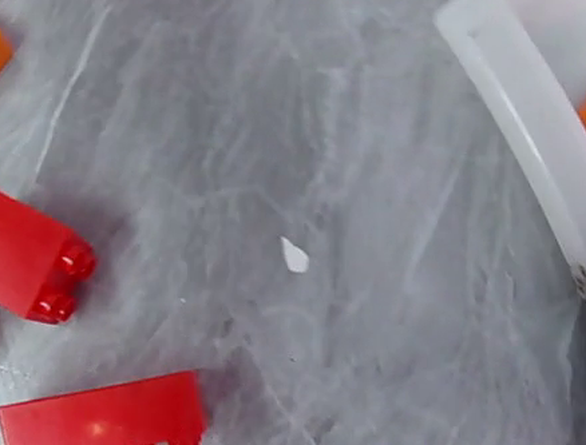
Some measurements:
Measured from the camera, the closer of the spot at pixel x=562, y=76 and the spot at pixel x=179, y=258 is the spot at pixel x=179, y=258.
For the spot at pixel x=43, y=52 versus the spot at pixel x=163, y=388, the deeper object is the spot at pixel x=43, y=52.
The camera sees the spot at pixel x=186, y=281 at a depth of 19 cm.
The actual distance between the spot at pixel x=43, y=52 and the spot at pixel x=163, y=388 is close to 15 cm.
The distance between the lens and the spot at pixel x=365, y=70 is 22 cm.
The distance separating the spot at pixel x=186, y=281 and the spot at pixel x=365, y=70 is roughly 11 cm.
